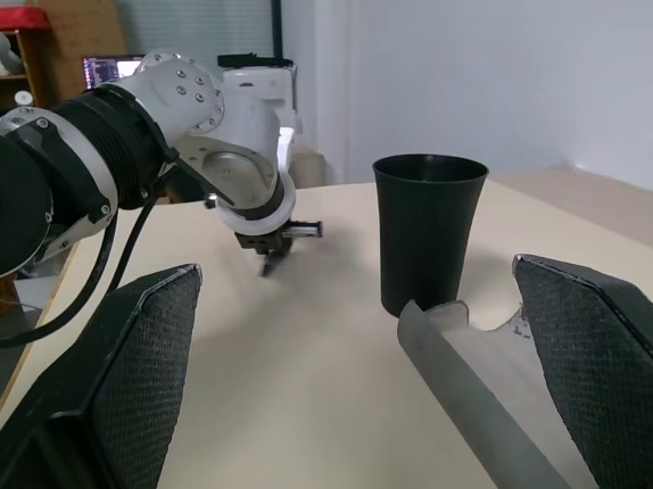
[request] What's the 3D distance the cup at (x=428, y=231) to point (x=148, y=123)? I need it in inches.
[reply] 7.5 in.
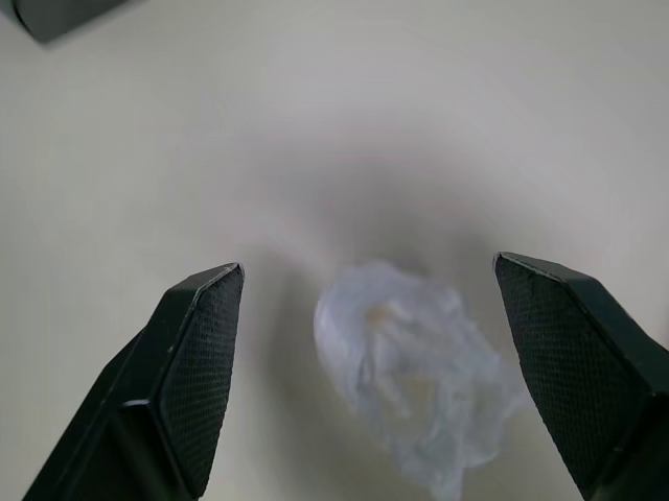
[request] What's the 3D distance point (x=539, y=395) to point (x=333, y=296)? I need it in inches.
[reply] 2.5 in.
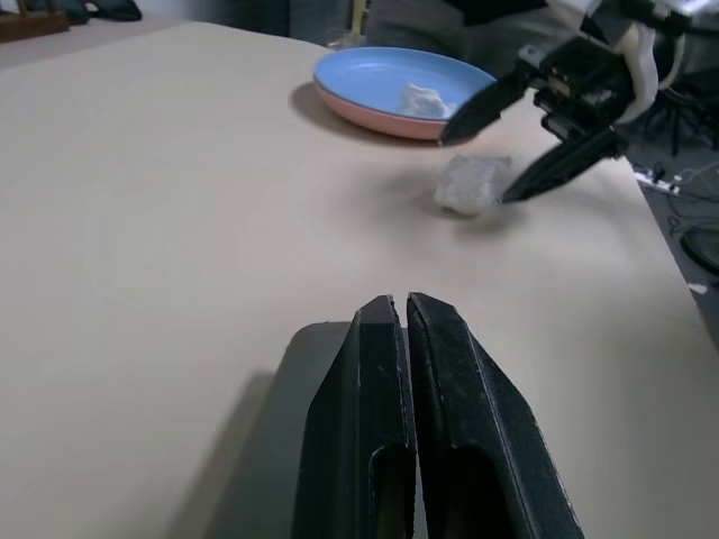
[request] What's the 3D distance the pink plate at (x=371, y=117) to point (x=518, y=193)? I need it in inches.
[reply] 6.4 in.
